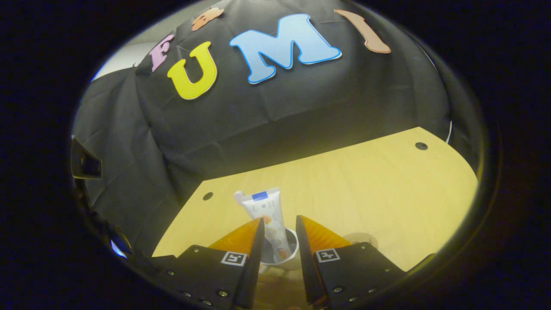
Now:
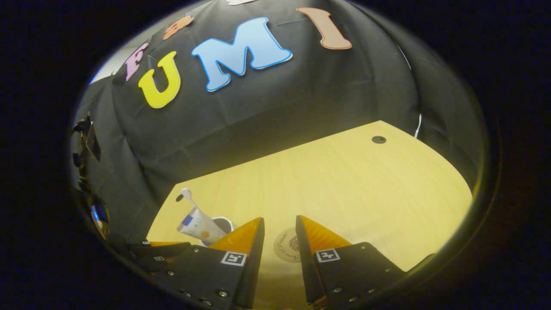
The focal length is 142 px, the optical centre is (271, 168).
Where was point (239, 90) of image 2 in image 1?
[285, 84]
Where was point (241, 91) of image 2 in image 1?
[287, 85]
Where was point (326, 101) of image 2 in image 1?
[372, 103]
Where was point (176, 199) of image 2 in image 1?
[204, 198]
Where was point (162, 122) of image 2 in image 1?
[194, 114]
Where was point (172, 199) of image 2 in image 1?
[199, 196]
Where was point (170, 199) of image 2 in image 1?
[195, 197]
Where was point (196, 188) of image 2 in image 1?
[228, 186]
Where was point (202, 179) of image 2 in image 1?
[235, 177]
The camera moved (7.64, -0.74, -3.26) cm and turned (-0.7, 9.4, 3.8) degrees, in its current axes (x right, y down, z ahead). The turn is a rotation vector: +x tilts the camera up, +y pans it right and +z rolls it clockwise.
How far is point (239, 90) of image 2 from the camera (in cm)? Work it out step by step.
Same point in image 1: (285, 84)
Lens distortion: too large to triangulate
Depth ≈ 43.5 cm
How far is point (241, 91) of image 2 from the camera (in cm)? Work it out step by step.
Same point in image 1: (287, 85)
Lens distortion: too large to triangulate
Depth ≈ 43.7 cm
